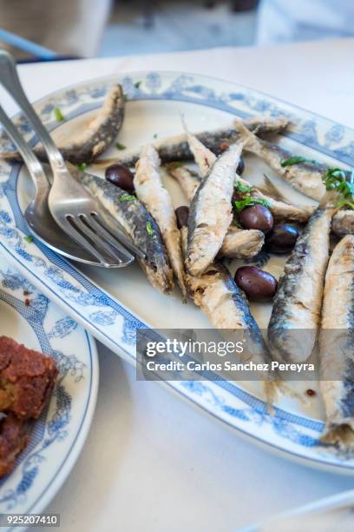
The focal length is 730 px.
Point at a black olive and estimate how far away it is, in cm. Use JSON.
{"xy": [256, 282], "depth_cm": 37.8}
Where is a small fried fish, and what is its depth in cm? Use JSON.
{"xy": [160, 207], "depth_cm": 41.8}
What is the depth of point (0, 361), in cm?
33.4
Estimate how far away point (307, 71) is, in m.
0.571
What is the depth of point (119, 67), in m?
0.576
